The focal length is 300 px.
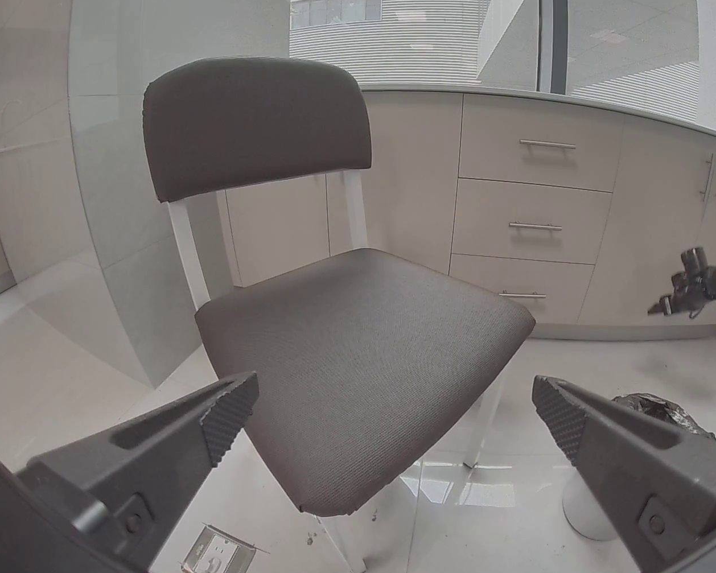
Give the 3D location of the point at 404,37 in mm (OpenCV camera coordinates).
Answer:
(170, -1018, 940)

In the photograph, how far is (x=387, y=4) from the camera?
877 millimetres

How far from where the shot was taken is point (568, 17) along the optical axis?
66.0 centimetres

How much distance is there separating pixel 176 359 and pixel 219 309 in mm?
640

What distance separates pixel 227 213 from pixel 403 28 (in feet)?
3.367

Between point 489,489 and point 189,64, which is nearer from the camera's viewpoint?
point 189,64

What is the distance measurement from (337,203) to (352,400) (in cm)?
67.3

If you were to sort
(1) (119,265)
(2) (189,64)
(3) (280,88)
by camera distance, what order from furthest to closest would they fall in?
(1) (119,265)
(3) (280,88)
(2) (189,64)

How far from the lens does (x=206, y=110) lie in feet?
1.115

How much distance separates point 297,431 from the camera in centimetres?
24.7

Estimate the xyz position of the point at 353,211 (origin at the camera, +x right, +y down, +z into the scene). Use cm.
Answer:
(-1.2, -15.8, 61.4)

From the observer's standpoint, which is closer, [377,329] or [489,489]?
[377,329]

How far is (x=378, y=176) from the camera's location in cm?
77.7

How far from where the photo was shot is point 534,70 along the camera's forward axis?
84.7cm

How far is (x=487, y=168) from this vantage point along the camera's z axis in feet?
2.238

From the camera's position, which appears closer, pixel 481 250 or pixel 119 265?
pixel 119 265

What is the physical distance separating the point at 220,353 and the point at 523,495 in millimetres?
671

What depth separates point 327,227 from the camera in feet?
2.940

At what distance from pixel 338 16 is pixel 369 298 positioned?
4.241 ft

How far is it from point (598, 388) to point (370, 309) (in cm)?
84.5

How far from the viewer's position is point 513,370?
856mm

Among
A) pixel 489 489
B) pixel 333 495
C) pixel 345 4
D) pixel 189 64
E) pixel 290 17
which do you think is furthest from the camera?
pixel 290 17

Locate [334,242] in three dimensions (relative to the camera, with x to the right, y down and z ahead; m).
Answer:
(-0.073, -0.137, 0.917)
